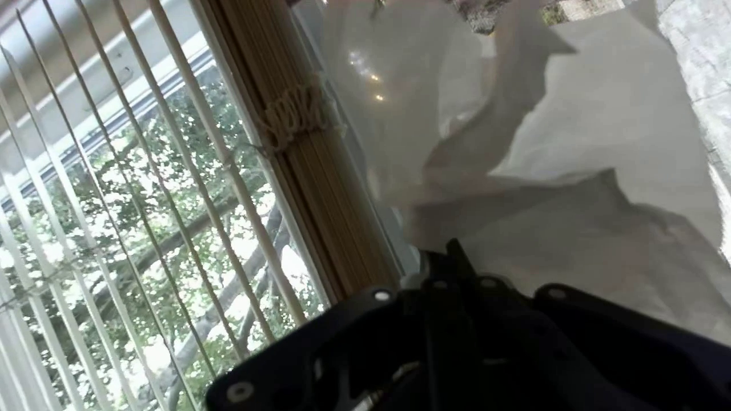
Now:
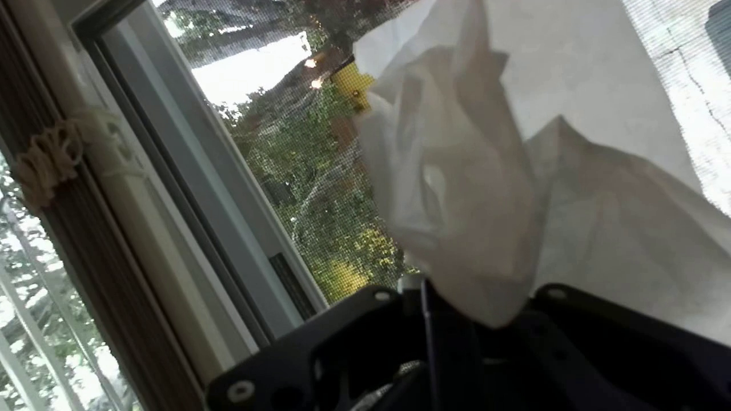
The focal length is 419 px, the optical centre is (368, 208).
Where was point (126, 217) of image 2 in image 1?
[350, 162]
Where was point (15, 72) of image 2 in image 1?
[267, 40]
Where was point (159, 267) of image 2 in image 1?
[370, 208]
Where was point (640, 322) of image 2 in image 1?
on the gripper
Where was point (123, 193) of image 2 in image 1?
[349, 141]
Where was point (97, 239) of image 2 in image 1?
[325, 178]
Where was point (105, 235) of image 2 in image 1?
[332, 175]
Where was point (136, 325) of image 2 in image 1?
[350, 254]
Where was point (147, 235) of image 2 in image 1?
[363, 179]
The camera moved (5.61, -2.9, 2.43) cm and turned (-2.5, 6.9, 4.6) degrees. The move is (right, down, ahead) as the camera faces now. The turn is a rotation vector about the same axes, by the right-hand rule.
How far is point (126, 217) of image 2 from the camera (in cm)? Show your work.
In image 1: (350, 162)
Lens distortion: small
Without the rotation = (350, 162) rotated by (2.5, -6.9, -4.6) degrees = (294, 146)
Parallax in x = 294 - 126 = 168 px
Pixels from centre = 294 - 368 = -74 px
Depth = (focal length × move right - pixels from centre × move ahead) / parallax = (419 × 5.61 - (-74) × 2.43) / 168 = (2350.59 - (-179.82)) / 168 = 2530.41 / 168 = 15.1 cm
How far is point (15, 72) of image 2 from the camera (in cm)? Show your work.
In image 1: (267, 40)
Lens distortion: small
Without the rotation = (267, 40) rotated by (2.5, -6.9, -4.6) degrees = (194, 22)
Parallax in x = 194 - 15 = 179 px
Pixels from centre = 194 - 368 = -174 px
Depth = (focal length × move right - pixels from centre × move ahead) / parallax = (419 × 5.61 - (-174) × 2.43) / 179 = (2350.59 - (-422.82)) / 179 = 2773.41 / 179 = 15.5 cm
